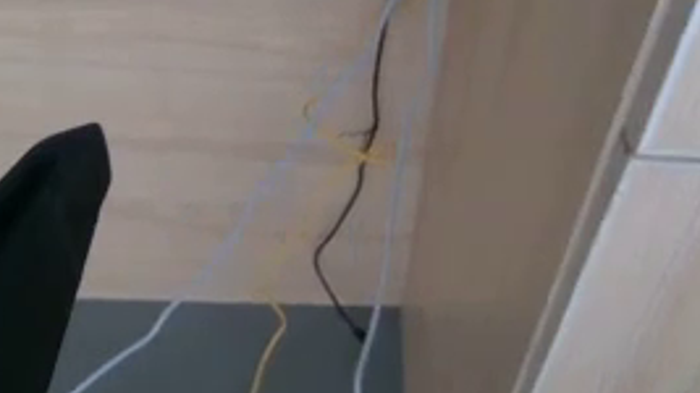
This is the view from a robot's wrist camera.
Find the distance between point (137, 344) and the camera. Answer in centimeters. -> 113.1 centimeters
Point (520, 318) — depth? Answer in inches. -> 20.4 inches
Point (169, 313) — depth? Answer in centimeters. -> 115.5 centimeters
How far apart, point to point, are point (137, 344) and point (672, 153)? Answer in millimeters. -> 896 millimeters
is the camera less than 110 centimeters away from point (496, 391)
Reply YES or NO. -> YES
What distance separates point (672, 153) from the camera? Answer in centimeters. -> 36.2 centimeters
